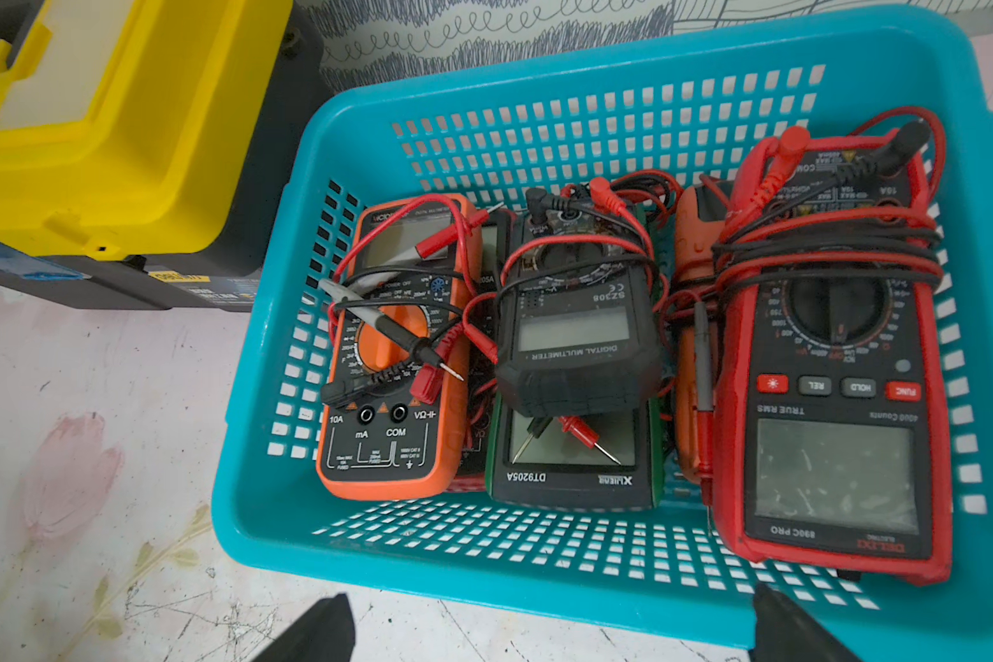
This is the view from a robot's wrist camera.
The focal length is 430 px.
I'd like to know the width of the black multimeter at column 577, row 322. Answer in centimetres. Just the number. Answer: 6.6
Depth to the black multimeter at column 577, row 322, please. Answer in centimetres. Just the number. Answer: 17.9
